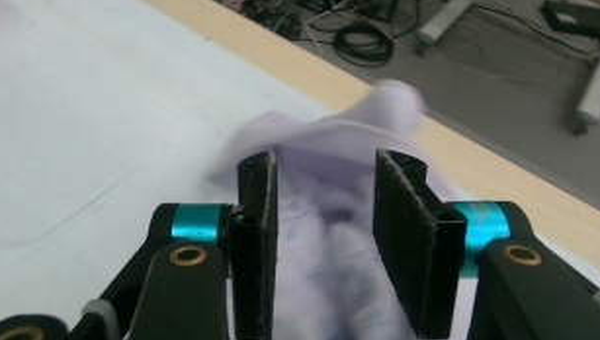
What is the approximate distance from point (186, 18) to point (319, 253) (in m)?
0.291

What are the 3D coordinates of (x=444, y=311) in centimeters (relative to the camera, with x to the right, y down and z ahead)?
(2.6, 2.6, 7.9)

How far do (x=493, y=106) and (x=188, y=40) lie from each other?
128.9 cm

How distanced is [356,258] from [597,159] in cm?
140.5

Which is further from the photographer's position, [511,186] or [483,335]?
[511,186]

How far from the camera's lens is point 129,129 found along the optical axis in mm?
294

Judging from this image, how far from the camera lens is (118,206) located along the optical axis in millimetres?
255

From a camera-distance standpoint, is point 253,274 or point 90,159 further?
point 90,159

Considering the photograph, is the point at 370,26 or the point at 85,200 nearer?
the point at 85,200

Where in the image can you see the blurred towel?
(358, 133)

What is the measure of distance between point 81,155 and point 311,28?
4.617 ft

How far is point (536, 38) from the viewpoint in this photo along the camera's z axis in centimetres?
174.1

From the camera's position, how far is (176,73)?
339 millimetres

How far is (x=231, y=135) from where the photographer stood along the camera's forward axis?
304 mm

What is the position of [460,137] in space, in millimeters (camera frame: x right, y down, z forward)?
(136, -28, 367)

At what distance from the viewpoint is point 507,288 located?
0.062 meters

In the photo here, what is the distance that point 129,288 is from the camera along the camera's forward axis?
0.220ft

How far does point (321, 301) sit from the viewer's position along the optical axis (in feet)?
0.745
